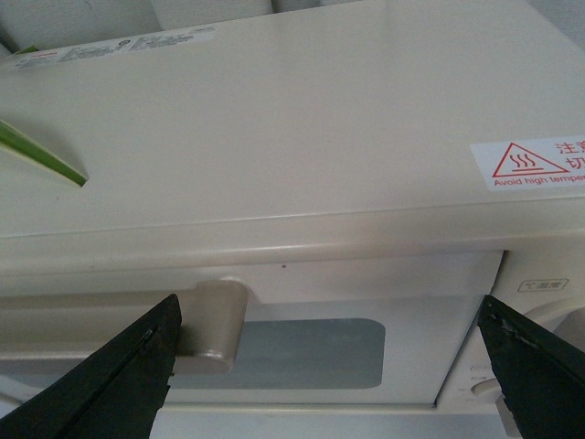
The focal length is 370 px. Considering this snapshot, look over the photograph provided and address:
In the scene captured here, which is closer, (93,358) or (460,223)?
(93,358)

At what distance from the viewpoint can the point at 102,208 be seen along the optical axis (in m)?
0.127

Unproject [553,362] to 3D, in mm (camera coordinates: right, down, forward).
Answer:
(54, 29, 74)

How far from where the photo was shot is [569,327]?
12.1 cm

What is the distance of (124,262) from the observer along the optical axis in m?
0.111

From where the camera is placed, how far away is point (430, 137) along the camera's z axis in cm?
12.6

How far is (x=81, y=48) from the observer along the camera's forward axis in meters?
0.255

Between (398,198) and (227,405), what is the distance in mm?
195

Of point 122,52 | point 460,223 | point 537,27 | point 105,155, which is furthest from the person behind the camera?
point 122,52

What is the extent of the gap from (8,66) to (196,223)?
241 millimetres

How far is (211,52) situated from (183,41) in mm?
34

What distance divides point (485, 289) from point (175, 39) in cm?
23.1

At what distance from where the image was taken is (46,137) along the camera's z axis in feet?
0.545

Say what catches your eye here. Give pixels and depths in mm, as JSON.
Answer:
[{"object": "white sticker", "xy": [531, 164], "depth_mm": 110}, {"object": "long label", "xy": [119, 43], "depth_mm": 249}]

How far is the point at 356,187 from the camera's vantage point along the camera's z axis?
115 millimetres

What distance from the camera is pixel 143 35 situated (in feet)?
0.828

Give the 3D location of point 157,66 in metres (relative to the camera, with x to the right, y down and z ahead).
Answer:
(-0.079, -0.092, 0.210)

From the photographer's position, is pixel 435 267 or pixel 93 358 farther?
pixel 435 267
